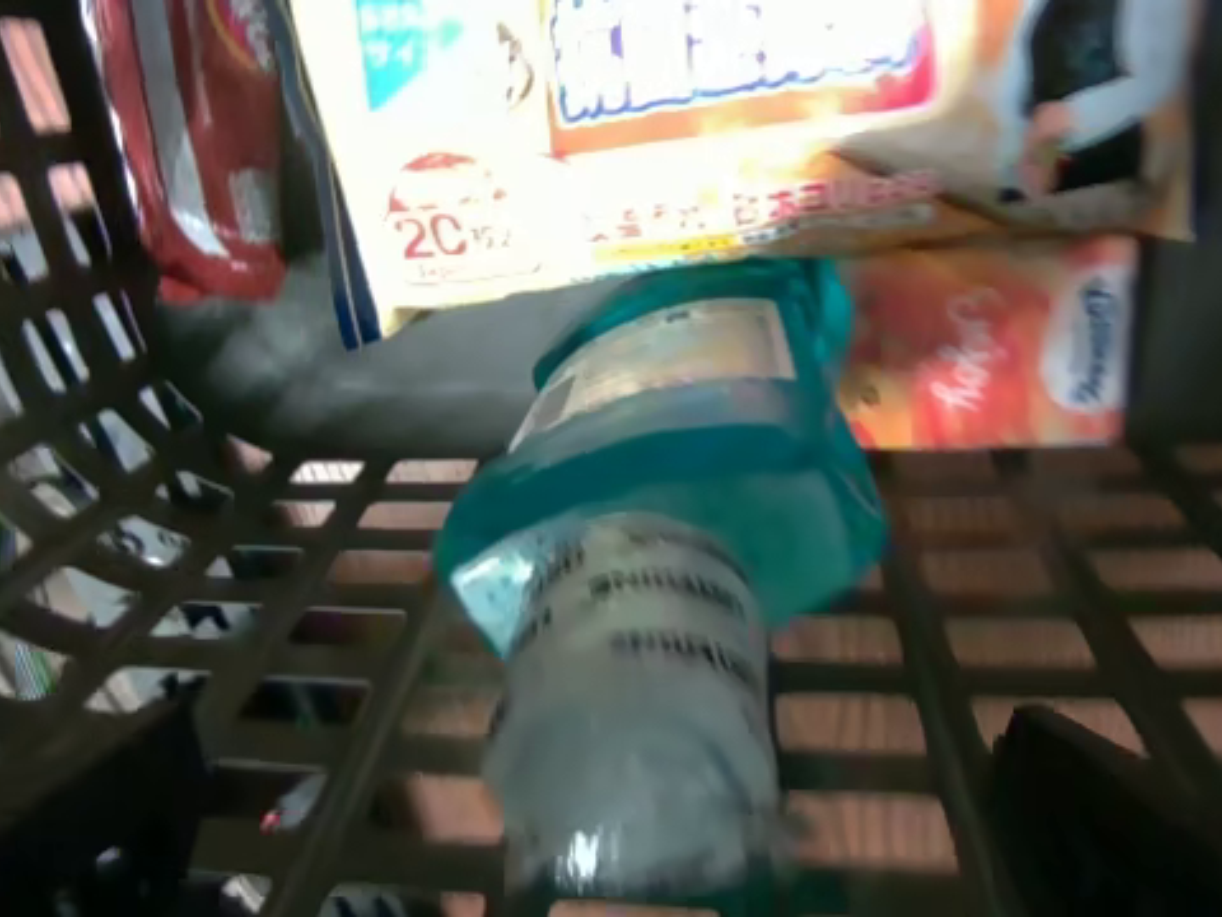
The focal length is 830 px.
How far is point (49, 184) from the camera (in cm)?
21.8
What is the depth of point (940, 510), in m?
0.206
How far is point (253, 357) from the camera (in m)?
0.265
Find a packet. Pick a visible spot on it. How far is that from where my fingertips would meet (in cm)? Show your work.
Where the fingertips would meet: at (582, 751), depth: about 9.5 cm
Packet: at (581, 138), depth: about 19.2 cm
Ahead = object depth - fingertip depth = 19.2 - 9.5 = 9.7 cm
Right of the fingertips: about -0.1 cm
Down from the fingertips: about -10.8 cm
Straight-line distance = sqrt(ahead^2 + right^2 + down^2) = sqrt(9.7^2 + (-0.1)^2 + (-10.8)^2) = 14.5 cm
